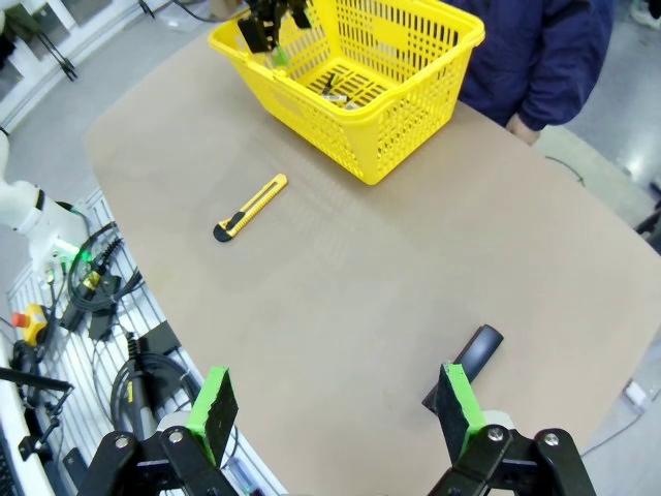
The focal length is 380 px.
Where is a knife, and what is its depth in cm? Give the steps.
Position in the image: (250, 207)
Endpoints: (215, 238), (287, 180)
Size in the image = √((287 − 215)² + (238 − 180)²) = 92 px
Real size ≈ 14.4 cm
Depth = focal length × real size ÷ size in the image = 380 × 14.4 ÷ 92 = 59.5 cm
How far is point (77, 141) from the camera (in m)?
2.313
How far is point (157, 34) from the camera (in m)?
2.721
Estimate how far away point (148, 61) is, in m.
2.526
